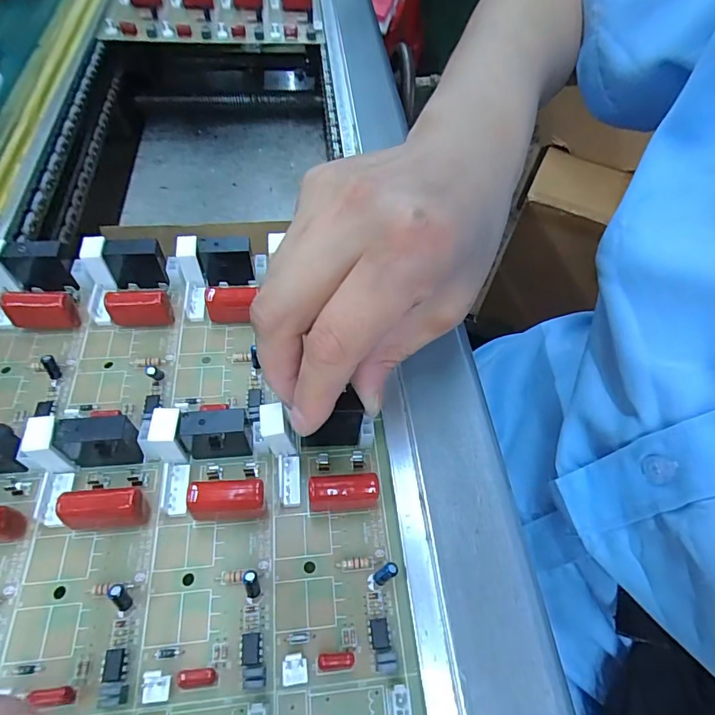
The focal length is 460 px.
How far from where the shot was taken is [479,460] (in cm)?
19.1

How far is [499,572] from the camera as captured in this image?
6.60 inches

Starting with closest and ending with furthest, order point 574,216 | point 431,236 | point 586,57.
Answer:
point 431,236, point 586,57, point 574,216

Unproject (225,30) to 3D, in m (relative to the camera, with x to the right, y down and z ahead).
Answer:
(-0.115, -0.283, 0.401)

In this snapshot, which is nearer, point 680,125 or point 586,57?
point 680,125

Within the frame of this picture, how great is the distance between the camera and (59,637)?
0.524 ft

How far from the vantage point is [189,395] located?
0.213 m

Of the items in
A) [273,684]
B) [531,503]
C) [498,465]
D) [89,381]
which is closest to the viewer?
[273,684]

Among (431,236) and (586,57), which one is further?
(586,57)

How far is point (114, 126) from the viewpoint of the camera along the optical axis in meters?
0.461

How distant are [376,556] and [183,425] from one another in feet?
0.296

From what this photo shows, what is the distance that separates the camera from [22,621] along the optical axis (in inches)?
6.36

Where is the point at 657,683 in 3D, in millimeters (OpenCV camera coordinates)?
(164, 178, 253)

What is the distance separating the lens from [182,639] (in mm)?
162

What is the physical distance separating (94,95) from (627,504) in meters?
0.464

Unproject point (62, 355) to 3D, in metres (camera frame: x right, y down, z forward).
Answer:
(-0.140, -0.001, 0.221)

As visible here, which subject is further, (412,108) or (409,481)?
(412,108)

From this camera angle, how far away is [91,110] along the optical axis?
36.6 centimetres

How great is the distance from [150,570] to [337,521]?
0.235ft

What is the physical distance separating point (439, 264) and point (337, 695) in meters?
0.146

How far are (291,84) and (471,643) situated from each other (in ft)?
2.125

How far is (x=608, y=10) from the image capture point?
0.795 feet

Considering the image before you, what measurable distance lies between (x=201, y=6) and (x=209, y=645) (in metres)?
0.514
